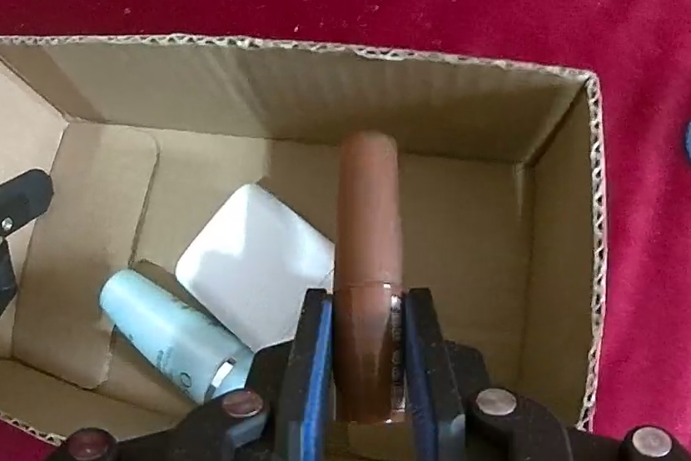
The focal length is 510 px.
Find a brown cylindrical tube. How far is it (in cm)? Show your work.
Pixel: (370, 254)
Endpoints: (334, 277), (402, 276)
Size in the image = sqrt((402 - 334)^2 + (277 - 276)^2) = 68 px
Real size ≈ 1.6 cm
Distance from the camera = focal length * real size / size in the image = 510 * 1.6 / 68 = 12.0 cm
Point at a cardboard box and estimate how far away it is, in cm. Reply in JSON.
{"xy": [143, 130], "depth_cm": 19.9}
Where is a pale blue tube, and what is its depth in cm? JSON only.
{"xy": [176, 337], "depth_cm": 15.1}
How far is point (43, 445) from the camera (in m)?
0.163
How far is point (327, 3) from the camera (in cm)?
21.3
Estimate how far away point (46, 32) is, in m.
0.223
